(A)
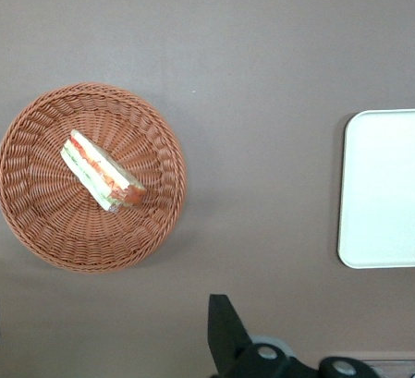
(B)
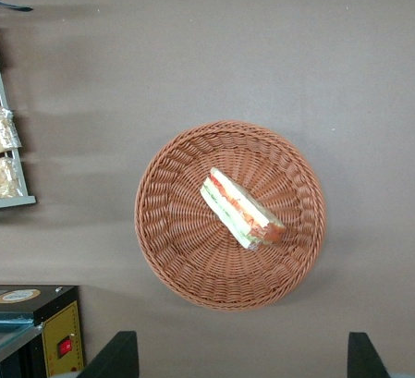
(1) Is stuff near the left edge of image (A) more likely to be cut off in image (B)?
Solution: no
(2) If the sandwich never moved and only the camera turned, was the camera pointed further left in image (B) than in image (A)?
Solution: yes
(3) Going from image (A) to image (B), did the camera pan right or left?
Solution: left
